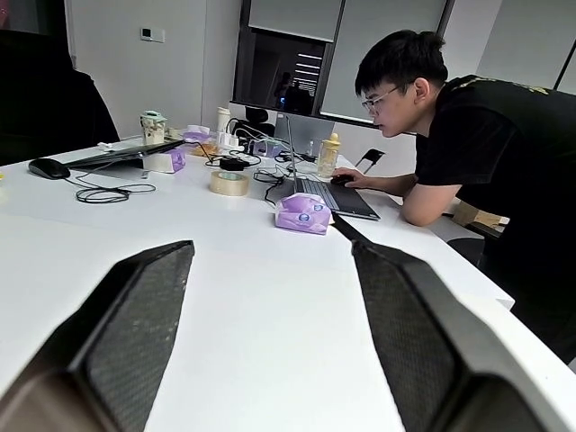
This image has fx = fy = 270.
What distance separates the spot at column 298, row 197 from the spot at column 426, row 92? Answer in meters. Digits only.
0.495
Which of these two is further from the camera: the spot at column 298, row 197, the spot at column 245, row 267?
spot at column 298, row 197
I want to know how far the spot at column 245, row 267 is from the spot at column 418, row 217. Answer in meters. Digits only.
0.549
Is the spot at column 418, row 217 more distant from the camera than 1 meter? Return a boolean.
False
